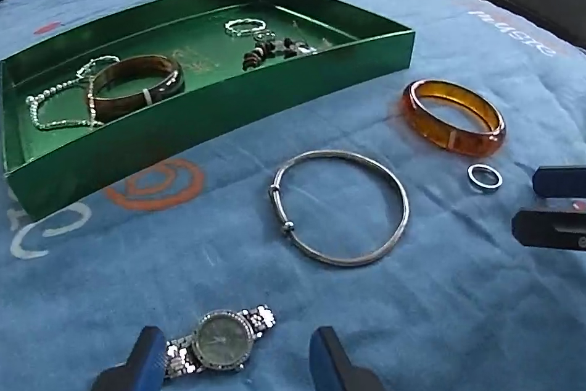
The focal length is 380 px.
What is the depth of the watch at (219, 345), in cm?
14.7
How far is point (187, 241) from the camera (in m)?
0.171
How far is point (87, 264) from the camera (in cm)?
16.4
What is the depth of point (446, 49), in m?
0.298
